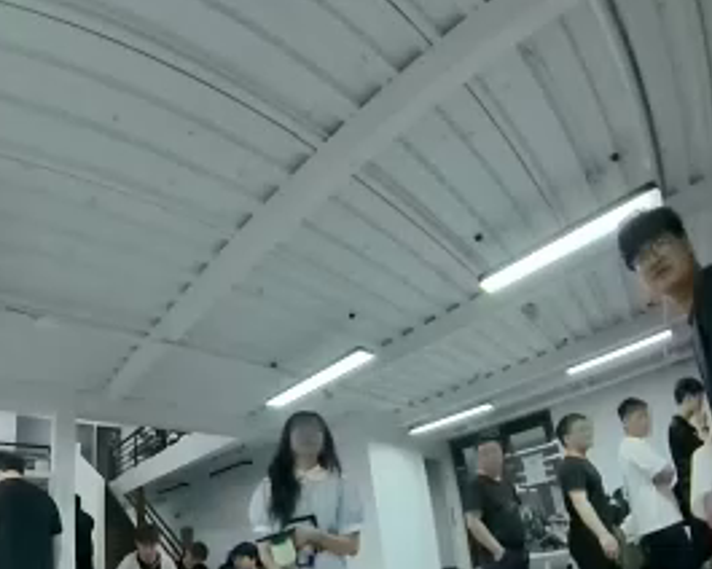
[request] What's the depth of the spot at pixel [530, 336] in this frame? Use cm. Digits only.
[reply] 485.2
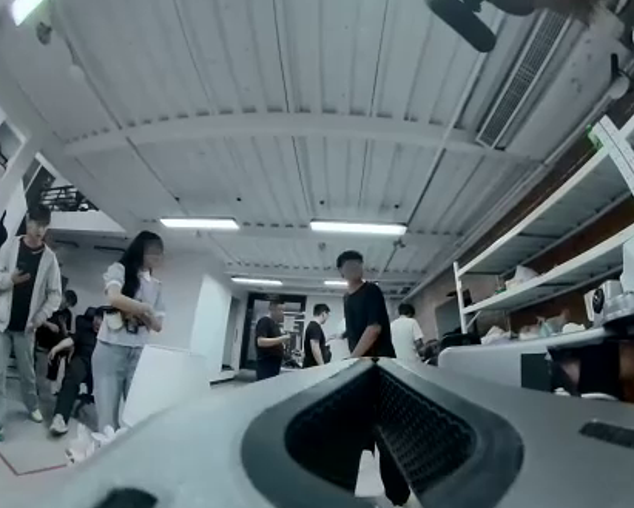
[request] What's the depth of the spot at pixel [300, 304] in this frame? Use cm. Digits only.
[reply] 635.5
